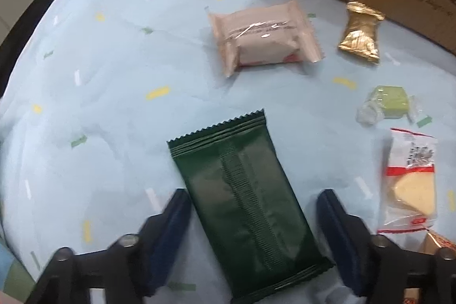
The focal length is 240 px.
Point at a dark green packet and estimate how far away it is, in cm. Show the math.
Pixel: (253, 220)
Edges: (202, 225), (292, 190)
Apparent size = sqrt((292 - 202)**2 + (225 - 190)**2) = 97 px
Actual size ~ 4.7 cm
Depth = focal length * actual size / apparent size = 240 * 4.7 / 97 = 11.6 cm
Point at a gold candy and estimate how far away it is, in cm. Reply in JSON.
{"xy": [360, 33], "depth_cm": 14.9}
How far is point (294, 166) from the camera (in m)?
0.127
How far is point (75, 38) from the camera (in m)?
0.162
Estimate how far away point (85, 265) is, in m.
0.061
